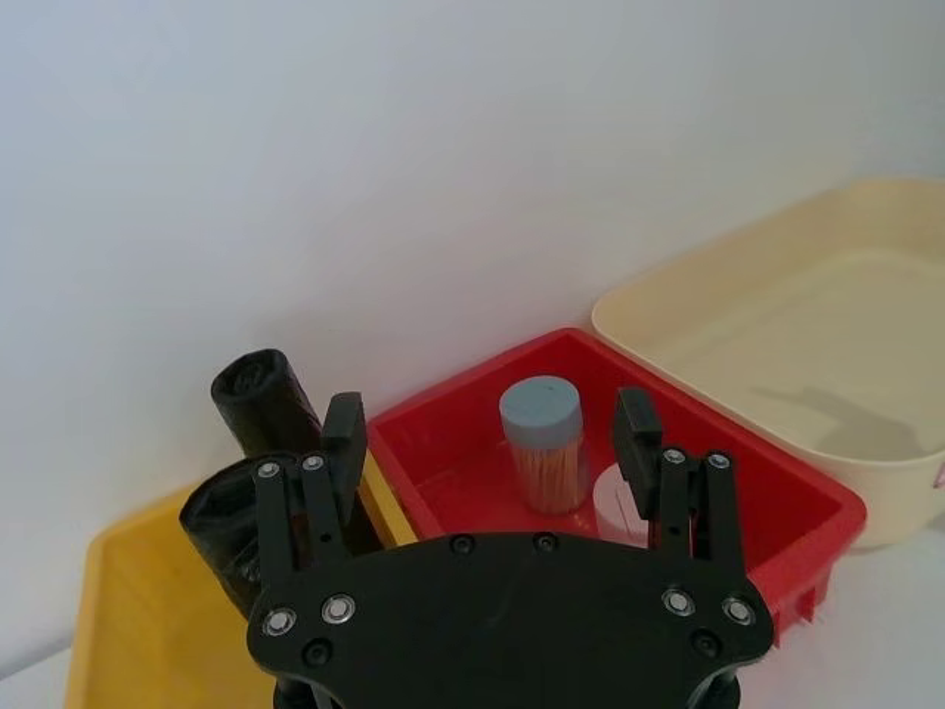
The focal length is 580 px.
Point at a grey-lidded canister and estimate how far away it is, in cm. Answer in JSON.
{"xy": [542, 421], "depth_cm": 35.3}
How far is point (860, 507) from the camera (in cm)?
27.1
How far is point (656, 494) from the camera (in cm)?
14.7
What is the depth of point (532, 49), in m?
0.38
